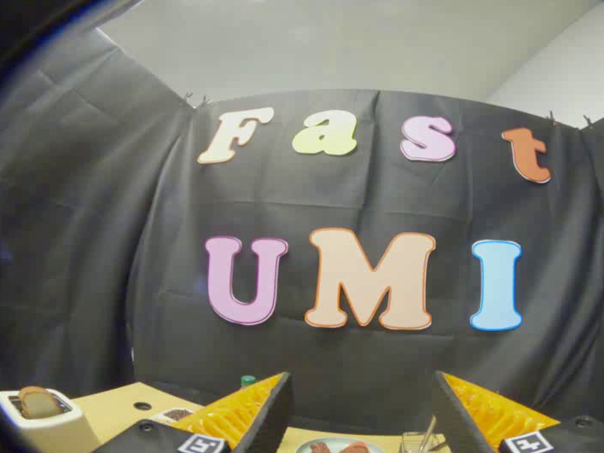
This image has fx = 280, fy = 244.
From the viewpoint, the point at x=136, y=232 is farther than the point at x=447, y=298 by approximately 11 inches.
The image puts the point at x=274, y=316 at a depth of 30 inches.
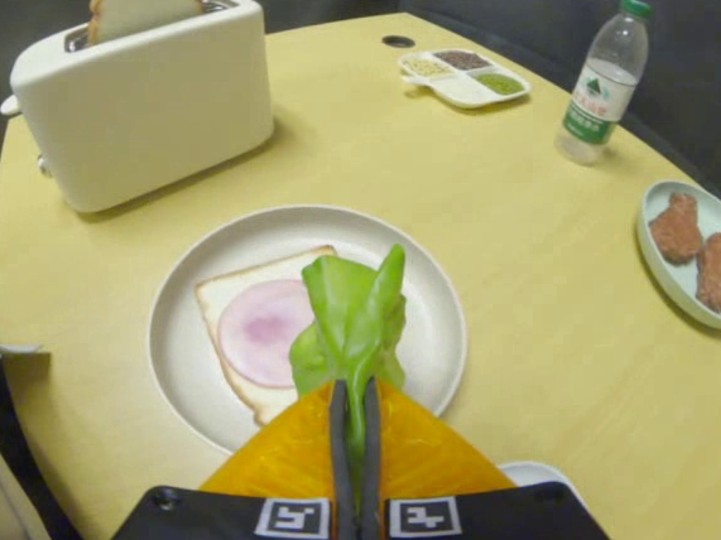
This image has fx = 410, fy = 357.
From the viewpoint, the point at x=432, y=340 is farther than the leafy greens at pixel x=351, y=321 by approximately 5 inches.
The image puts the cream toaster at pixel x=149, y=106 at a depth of 10 inches.
